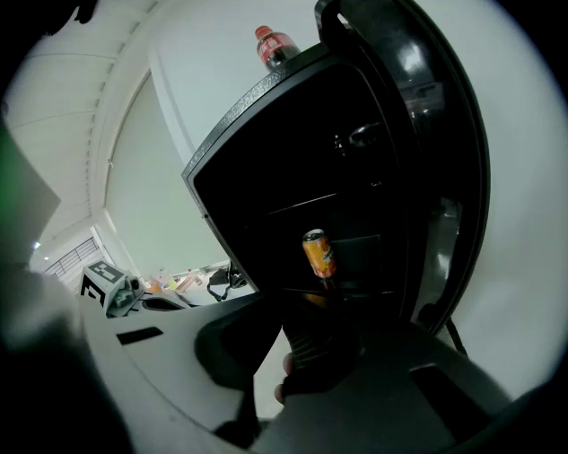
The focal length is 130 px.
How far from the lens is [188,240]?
3.842 ft

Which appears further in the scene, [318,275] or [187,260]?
[187,260]

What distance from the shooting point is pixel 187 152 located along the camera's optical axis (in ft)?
2.020

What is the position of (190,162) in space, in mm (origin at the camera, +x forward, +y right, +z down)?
(223, -185, -126)

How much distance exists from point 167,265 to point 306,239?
2375 millimetres

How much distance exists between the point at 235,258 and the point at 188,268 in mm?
1682

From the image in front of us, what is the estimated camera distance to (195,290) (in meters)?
1.246

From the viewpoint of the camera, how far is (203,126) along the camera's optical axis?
1.724 ft

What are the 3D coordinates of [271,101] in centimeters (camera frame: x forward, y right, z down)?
(11.8, -1.4, -13.9)

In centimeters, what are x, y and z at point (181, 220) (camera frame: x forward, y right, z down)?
(105.5, -92.0, -5.8)

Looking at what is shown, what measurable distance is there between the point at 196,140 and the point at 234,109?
66.6cm

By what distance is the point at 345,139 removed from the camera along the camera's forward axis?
0.491ft

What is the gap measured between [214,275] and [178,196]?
0.766 m

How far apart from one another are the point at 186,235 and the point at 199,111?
1.065 meters

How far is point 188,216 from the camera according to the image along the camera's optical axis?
99.8cm

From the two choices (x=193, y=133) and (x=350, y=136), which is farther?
(x=193, y=133)

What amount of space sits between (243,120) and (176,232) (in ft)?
4.899

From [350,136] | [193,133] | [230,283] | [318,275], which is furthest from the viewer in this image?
[230,283]

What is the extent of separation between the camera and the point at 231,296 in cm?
107.7

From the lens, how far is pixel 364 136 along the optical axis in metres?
0.124

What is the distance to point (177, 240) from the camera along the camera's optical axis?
49.01 inches

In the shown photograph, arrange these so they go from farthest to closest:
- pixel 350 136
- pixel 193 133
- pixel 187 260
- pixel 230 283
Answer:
pixel 187 260, pixel 230 283, pixel 193 133, pixel 350 136
